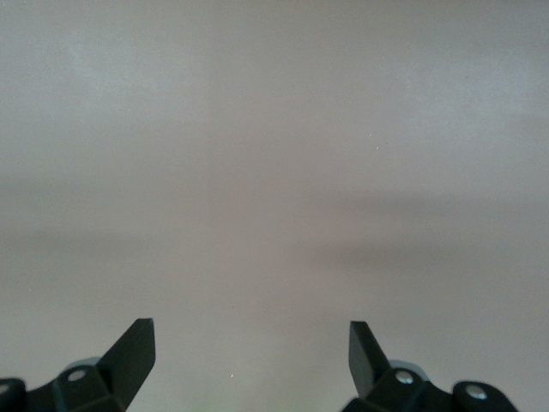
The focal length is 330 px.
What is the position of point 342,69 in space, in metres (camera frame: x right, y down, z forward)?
(0.096, -0.202, 0.483)

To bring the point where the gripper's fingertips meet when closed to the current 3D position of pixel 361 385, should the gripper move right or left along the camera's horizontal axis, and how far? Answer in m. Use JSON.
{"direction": "right", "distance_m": 0.044}

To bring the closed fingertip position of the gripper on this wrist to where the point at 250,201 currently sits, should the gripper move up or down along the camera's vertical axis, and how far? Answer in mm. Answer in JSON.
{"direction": "up", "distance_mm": 69}

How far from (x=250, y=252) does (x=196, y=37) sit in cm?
33.3

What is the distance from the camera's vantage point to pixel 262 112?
19.50 inches

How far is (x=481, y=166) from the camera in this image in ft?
1.708

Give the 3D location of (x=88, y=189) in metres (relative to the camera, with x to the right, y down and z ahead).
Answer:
(-0.294, -0.028, 0.516)

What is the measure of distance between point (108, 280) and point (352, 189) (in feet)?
1.408

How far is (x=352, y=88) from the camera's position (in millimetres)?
490

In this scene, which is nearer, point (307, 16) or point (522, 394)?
point (307, 16)

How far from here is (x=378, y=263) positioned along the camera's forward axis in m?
0.555

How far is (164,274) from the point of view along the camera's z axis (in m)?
0.552

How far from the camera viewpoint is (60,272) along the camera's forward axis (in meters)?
0.548

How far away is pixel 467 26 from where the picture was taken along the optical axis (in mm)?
473

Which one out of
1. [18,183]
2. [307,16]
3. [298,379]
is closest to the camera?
[307,16]

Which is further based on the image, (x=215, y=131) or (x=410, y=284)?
(x=410, y=284)

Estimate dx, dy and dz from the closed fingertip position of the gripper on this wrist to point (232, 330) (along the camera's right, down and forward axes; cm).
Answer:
(-6.7, 15.6, 41.6)

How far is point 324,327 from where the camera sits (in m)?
0.580

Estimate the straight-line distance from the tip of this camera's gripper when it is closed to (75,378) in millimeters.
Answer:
80

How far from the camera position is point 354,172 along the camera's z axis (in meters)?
0.520

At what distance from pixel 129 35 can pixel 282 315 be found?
49.5 cm

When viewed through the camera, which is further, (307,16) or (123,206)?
(123,206)

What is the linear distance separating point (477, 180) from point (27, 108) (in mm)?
698

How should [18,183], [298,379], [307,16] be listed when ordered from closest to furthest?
[307,16] < [18,183] < [298,379]

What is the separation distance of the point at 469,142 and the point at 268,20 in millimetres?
354

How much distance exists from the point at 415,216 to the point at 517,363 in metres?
0.350

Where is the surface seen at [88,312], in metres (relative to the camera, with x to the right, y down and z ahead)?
(-0.323, 0.181, 0.566)
